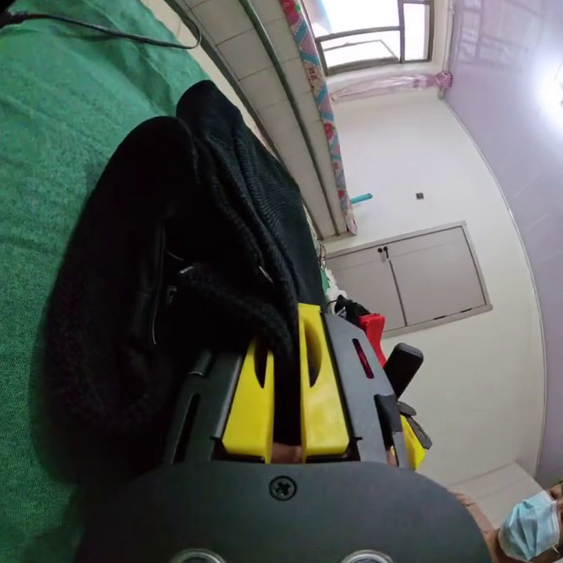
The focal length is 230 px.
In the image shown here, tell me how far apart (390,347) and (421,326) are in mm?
466

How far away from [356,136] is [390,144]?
0.532 meters

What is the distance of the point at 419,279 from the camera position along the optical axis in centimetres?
249.5

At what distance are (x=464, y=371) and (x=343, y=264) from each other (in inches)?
78.45

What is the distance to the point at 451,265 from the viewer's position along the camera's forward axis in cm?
239.5

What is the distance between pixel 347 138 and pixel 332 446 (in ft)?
12.864

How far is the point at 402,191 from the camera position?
2759 millimetres

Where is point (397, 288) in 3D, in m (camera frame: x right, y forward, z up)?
(1.368, 2.558, -0.053)

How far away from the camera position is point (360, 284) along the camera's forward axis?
270.6 centimetres

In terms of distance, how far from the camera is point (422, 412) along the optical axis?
2142mm

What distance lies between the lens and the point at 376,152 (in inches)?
116.46

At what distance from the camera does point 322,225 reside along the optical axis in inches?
103.52

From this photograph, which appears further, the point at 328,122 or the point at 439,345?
the point at 439,345

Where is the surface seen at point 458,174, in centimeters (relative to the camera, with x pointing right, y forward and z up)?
(244.6, 254.6, 158.1)

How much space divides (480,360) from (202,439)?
3.225 metres

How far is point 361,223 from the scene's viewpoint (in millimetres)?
2854

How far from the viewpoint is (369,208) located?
9.367 ft

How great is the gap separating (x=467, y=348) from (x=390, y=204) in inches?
79.87

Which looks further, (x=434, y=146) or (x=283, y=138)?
(x=434, y=146)

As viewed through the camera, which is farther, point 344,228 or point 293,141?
point 344,228

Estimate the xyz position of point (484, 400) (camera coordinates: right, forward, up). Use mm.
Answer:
(2475, 1913, -1367)
